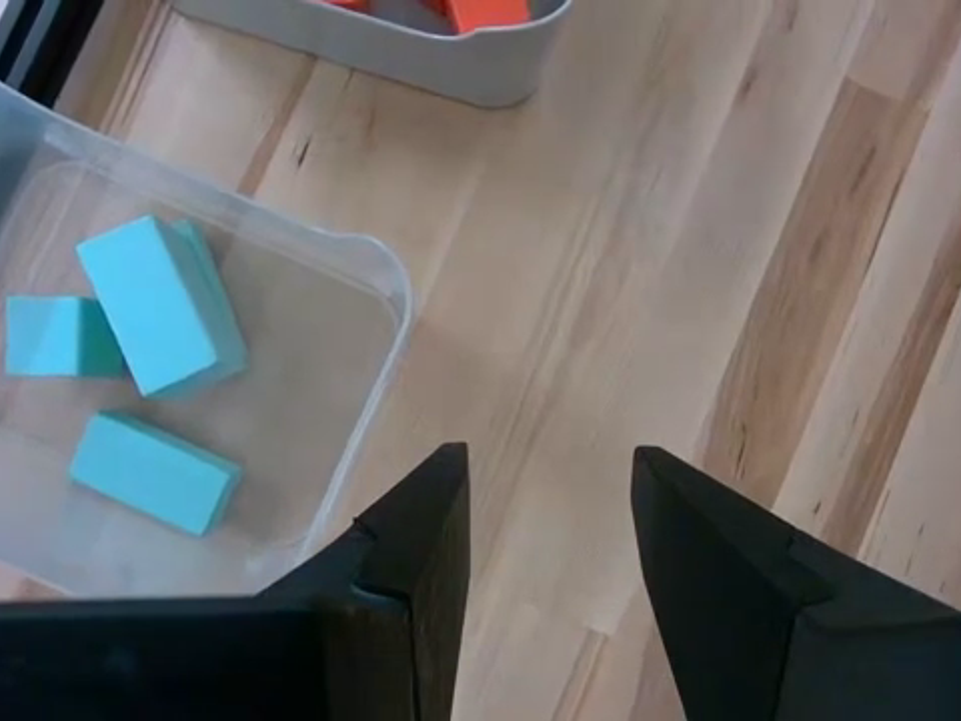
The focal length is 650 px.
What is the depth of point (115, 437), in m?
0.256
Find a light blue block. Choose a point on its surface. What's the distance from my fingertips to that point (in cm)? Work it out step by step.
Where the fingertips would meet: at (571, 480), depth ≈ 11.0 cm
Light blue block: at (149, 469), depth ≈ 25.8 cm
Forward = object depth - fingertip depth = 25.8 - 11.0 = 14.8 cm
Right of the fingertips ≈ -15.5 cm
Down from the fingertips ≈ 2.2 cm
Distance = sqrt(forward^2 + right^2 + down^2) = sqrt(14.8^2 + (-15.5)^2 + 2.2^2) = 21.5 cm
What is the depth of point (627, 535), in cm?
28.1
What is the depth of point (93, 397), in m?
0.274
